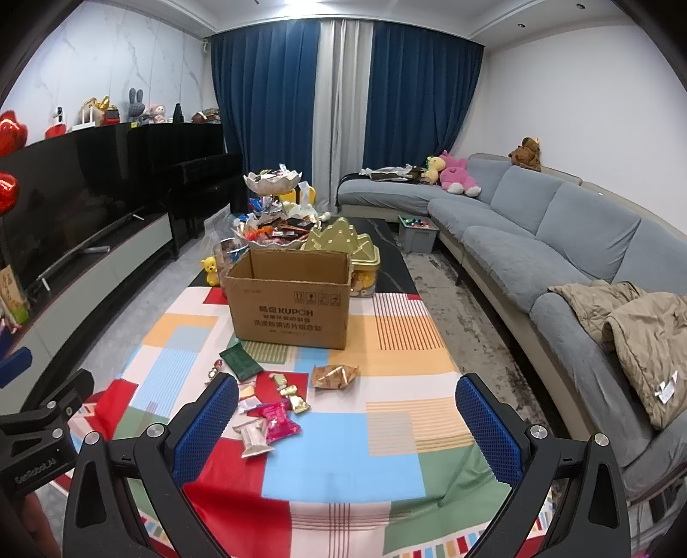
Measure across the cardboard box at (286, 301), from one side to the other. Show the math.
Actual span ≈ 20.7 cm
Opposite edges: (283, 344), (290, 249)
Apparent span = √((290 - 283)² + (344 - 249)²) = 95 px
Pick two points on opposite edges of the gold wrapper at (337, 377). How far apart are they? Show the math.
Actual span ≈ 7.6 cm
Opposite edges: (311, 377), (355, 377)
Apparent span = 355 - 311 = 44 px
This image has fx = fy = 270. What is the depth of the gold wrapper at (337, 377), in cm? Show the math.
Distance from the camera = focal length · actual span / apparent span = 270 · 7.6 / 44 = 46.6 cm
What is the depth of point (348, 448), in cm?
35.1
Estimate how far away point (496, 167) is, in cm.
197.8
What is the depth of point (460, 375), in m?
0.483
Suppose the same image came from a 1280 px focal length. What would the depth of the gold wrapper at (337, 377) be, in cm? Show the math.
Distance from the camera = focal length · actual span / apparent span = 1280 · 7.6 / 44 = 221.1 cm
